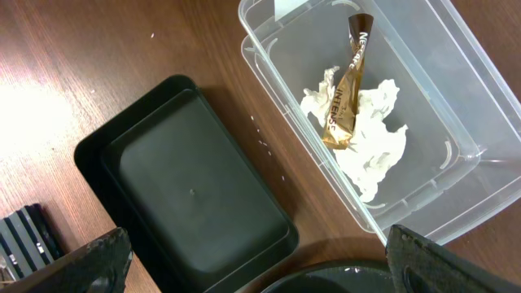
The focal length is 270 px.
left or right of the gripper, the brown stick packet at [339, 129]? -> Should be right.
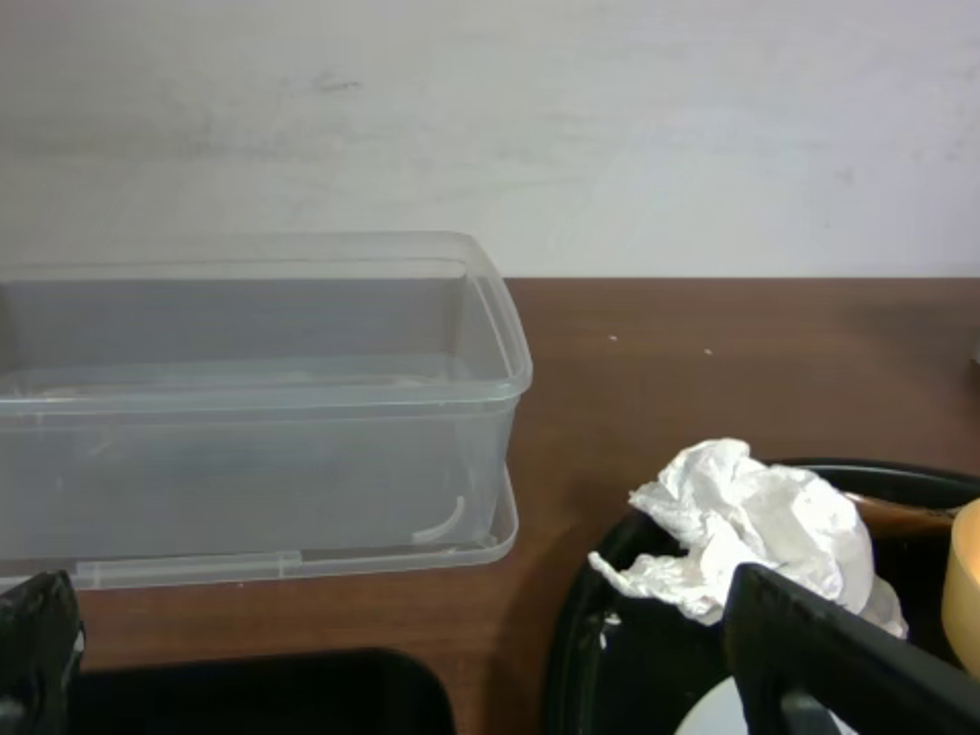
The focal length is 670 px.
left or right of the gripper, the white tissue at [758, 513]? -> Should be right.
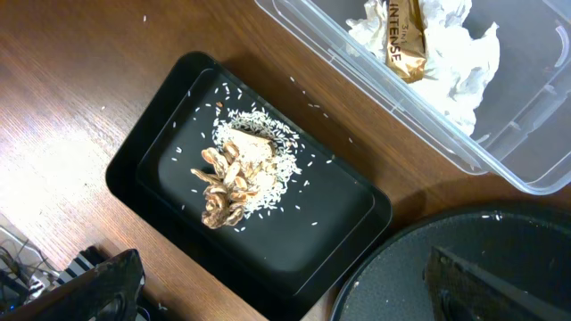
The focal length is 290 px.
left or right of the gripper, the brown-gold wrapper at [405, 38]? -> Should be right.
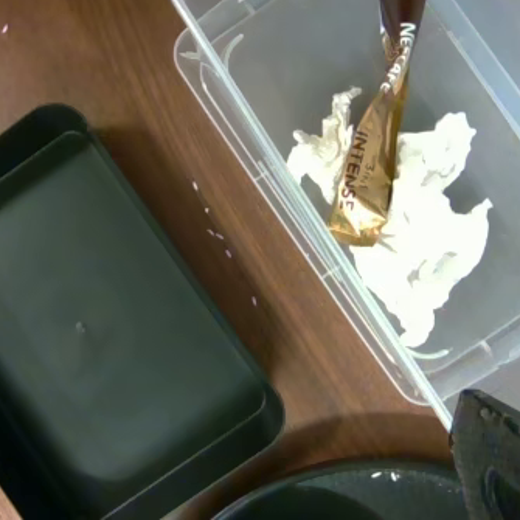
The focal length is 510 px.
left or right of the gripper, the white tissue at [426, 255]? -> Should be right.
